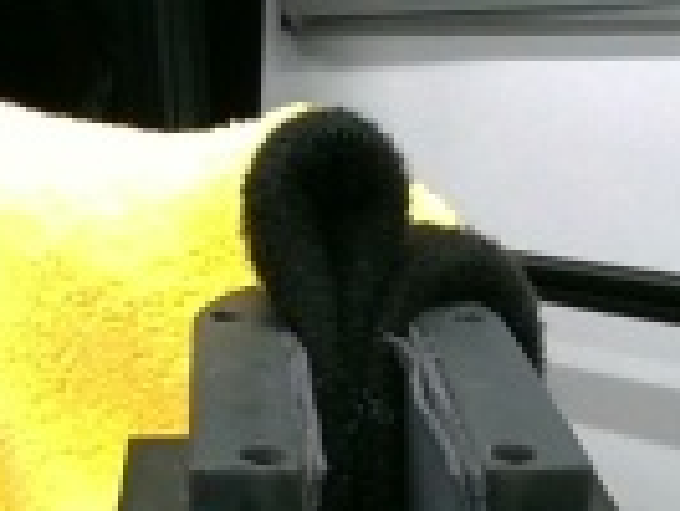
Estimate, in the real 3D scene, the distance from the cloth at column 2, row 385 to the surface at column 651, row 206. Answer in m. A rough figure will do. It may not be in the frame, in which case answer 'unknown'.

Measured in 3D, the distance from the cloth at column 2, row 385 to the surface at column 651, row 206 is 1.2 m.

